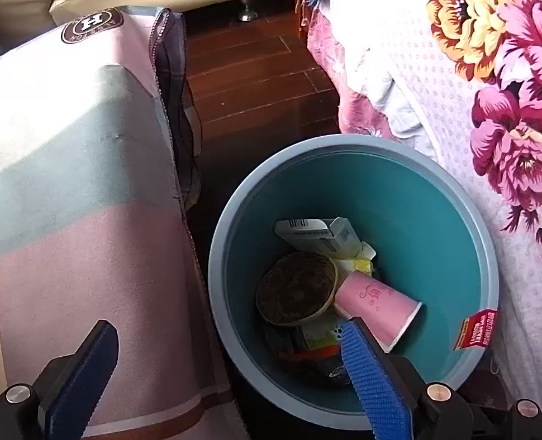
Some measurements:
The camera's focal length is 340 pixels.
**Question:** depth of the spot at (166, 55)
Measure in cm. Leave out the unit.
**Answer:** 42.8

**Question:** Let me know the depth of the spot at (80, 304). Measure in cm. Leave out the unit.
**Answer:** 18.3

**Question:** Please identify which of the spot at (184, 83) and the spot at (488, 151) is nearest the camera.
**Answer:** spot at (488, 151)

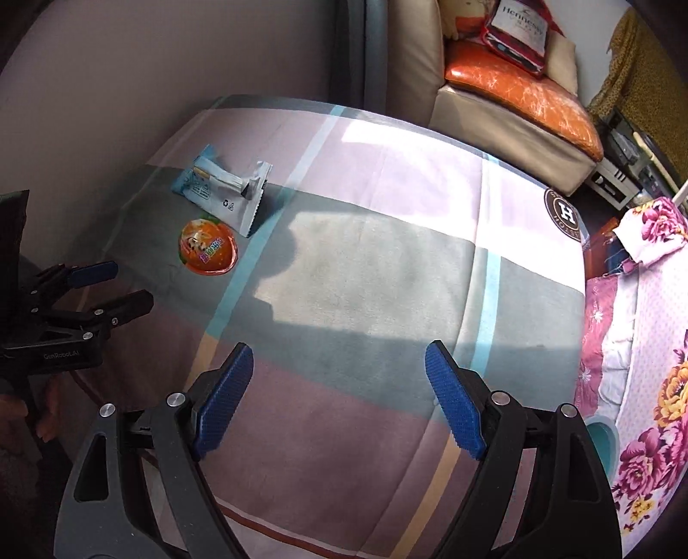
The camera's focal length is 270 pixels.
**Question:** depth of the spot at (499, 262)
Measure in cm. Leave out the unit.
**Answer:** 21.5

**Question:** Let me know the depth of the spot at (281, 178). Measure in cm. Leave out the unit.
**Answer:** 25.6

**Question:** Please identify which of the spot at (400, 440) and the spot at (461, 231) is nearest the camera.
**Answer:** spot at (400, 440)

